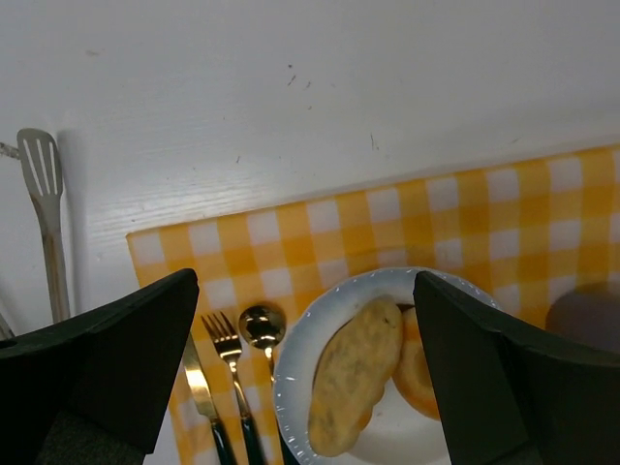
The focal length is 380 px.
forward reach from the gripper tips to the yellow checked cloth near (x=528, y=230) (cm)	12.2
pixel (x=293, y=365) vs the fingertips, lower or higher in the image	lower
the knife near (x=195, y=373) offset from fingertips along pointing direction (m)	0.038
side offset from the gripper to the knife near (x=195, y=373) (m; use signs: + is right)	-0.106
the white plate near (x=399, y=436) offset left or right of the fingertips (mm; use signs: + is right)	78
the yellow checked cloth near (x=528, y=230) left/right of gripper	right
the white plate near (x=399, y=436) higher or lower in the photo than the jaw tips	lower
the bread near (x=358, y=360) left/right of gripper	right
